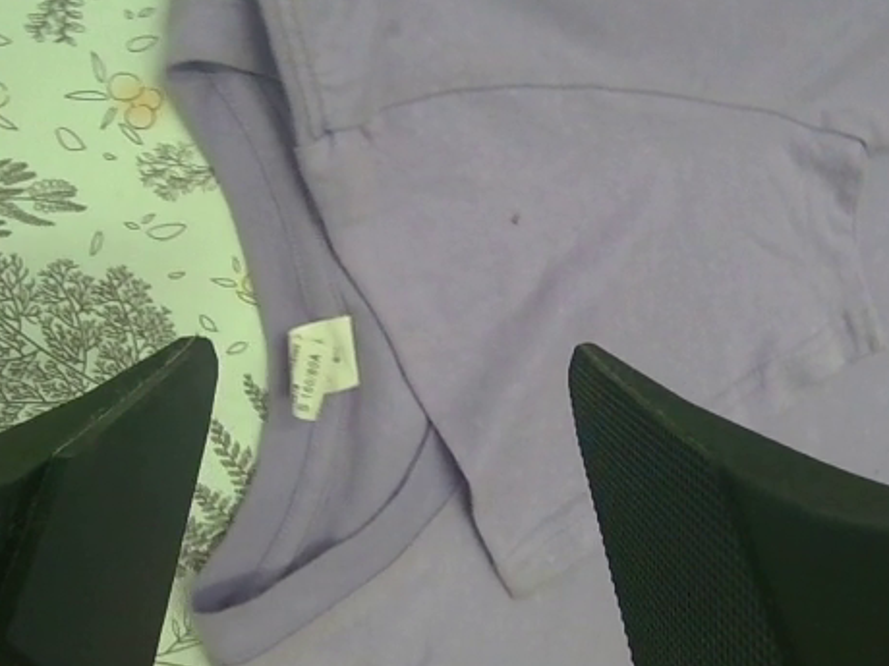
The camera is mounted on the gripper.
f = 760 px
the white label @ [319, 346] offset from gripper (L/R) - 1 inch to the left.
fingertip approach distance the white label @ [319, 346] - 2 inches.
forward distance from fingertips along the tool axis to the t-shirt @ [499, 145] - 5 inches.
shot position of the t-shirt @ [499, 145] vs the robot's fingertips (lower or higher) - Higher.
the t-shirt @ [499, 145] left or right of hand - Right.
